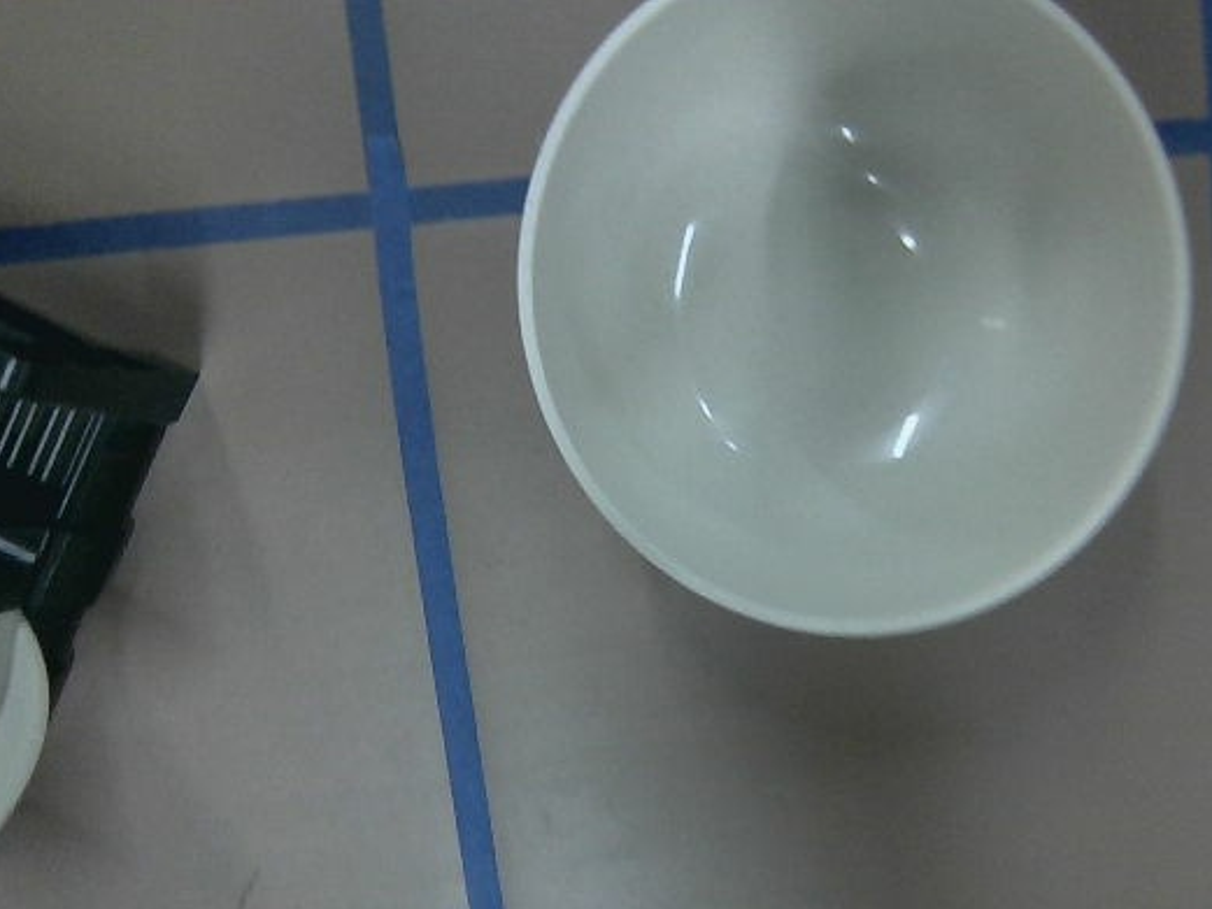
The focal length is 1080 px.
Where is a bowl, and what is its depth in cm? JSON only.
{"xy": [854, 275], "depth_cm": 30.9}
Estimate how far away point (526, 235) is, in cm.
23.0
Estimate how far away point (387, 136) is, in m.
0.296
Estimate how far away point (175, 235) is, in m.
0.296
